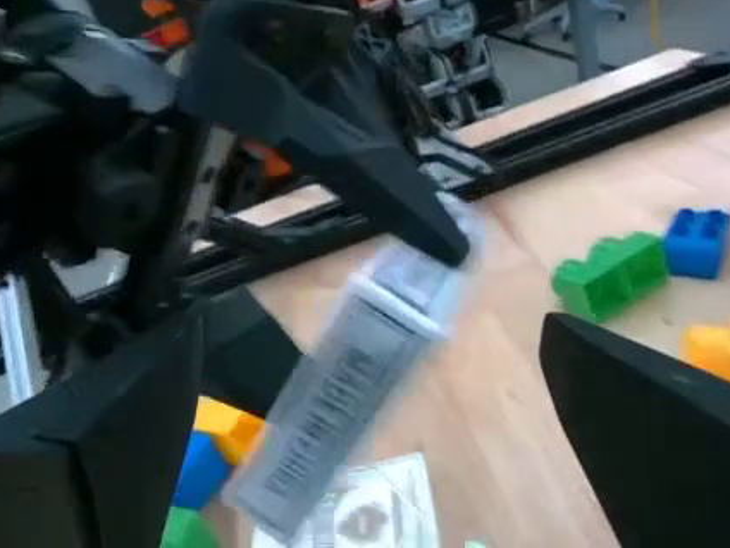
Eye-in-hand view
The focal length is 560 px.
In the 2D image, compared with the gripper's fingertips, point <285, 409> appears lower.
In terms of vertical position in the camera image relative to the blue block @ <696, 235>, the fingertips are further down.
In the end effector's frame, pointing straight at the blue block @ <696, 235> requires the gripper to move down.
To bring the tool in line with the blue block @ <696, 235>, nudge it right.
